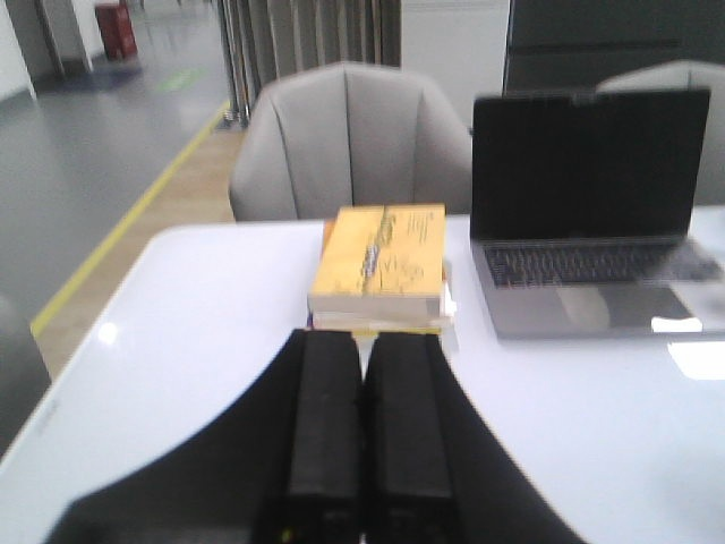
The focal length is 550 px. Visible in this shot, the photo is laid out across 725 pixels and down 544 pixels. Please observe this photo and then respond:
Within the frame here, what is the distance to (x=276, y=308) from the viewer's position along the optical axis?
0.691 meters

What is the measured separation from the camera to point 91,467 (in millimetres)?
500

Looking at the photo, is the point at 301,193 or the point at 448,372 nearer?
the point at 448,372

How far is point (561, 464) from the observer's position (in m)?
0.481

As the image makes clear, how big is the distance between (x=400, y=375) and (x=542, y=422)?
1.554 feet

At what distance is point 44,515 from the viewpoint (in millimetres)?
462

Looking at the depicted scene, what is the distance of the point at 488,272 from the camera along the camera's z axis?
2.371 ft

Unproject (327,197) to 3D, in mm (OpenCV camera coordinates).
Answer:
(-73, -102, 1149)

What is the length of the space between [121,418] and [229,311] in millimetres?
183

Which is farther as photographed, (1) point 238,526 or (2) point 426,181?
(2) point 426,181

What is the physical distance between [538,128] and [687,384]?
35.4 cm

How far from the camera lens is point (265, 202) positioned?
41.79 inches

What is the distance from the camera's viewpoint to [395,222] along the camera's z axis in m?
0.732

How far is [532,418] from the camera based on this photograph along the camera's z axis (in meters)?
0.525

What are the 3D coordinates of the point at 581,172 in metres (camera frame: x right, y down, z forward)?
(0.294, -0.100, 0.753)

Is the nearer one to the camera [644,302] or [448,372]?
[448,372]

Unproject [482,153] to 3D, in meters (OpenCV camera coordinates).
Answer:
(0.159, -0.125, 0.745)

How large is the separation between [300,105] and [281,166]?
0.124 metres

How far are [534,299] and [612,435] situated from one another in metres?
0.195

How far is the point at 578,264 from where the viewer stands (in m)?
0.728

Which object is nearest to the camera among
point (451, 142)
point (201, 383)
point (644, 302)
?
point (201, 383)

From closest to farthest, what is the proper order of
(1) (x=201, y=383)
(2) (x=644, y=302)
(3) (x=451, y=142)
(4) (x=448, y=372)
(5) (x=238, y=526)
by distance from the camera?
(5) (x=238, y=526) → (4) (x=448, y=372) → (1) (x=201, y=383) → (2) (x=644, y=302) → (3) (x=451, y=142)
